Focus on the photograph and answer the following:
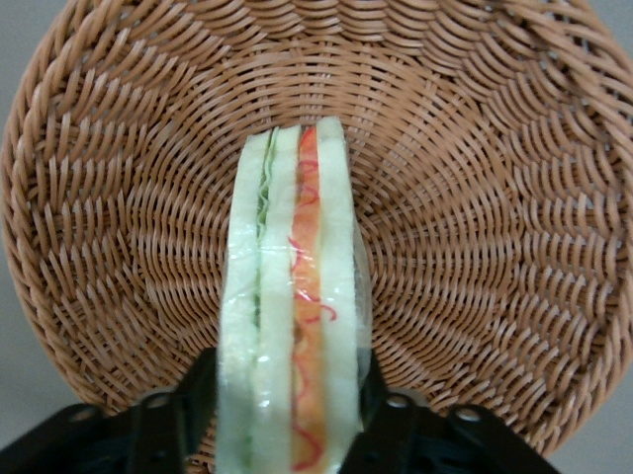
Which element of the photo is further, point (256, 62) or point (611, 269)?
point (256, 62)

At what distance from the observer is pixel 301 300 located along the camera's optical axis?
0.428ft

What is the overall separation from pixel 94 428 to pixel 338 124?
14.1 centimetres

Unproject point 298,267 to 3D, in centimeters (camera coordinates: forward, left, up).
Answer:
(13.4, 0.7, -0.9)

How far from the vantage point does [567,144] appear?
0.158 metres

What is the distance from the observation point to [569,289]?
180 mm

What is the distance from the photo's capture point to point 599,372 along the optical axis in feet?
0.560

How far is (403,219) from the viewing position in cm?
20.1

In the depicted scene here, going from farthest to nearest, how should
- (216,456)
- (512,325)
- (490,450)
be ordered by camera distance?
1. (512,325)
2. (216,456)
3. (490,450)

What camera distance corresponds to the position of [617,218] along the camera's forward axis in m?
0.155

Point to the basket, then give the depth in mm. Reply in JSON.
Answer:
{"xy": [476, 218], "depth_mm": 198}

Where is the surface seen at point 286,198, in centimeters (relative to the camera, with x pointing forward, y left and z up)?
(15.0, 1.3, 1.7)

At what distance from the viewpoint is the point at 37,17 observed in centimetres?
19.7

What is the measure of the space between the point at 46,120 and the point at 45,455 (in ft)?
0.452

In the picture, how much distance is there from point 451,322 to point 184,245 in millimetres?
159

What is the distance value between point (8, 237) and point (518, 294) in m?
0.256

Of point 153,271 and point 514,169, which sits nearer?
point 514,169

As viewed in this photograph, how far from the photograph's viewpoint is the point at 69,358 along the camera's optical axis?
20.3 centimetres
